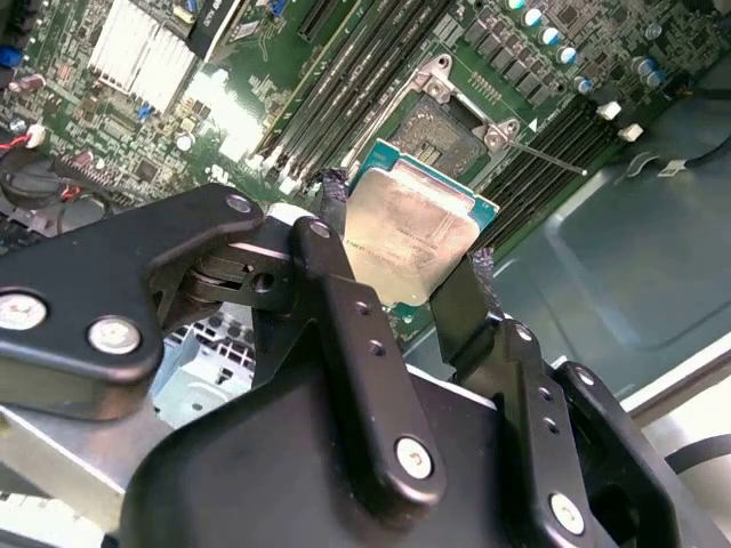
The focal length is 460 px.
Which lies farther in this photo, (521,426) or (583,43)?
(583,43)

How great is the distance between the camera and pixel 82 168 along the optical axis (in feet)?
0.916

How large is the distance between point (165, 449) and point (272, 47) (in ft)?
0.783

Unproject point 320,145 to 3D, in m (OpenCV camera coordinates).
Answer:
(-0.026, -0.075, 0.269)

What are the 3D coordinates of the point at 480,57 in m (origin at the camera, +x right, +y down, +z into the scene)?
(0.064, -0.117, 0.246)

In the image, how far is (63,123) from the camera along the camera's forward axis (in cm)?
26.7

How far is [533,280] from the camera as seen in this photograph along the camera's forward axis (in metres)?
0.278

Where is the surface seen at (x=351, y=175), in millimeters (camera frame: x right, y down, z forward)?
(-8, -59, 280)

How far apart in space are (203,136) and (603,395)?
9.82 inches

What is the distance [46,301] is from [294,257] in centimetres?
5.2

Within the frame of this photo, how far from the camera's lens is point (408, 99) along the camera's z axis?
25.7 centimetres

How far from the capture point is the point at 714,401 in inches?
12.69

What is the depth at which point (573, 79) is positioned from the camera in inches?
9.91

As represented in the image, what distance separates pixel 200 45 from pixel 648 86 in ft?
0.780

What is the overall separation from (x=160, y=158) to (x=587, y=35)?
25.5cm

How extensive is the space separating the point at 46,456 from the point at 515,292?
10.53 inches

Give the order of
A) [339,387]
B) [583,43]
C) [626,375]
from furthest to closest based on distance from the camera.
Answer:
[583,43] → [626,375] → [339,387]

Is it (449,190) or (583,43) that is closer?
(449,190)

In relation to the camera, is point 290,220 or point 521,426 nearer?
point 521,426

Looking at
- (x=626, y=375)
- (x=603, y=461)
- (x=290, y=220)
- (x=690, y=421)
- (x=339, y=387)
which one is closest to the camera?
(x=339, y=387)

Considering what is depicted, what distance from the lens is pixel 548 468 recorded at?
2.92 inches

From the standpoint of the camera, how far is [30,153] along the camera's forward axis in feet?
0.898

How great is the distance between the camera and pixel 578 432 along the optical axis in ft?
0.344
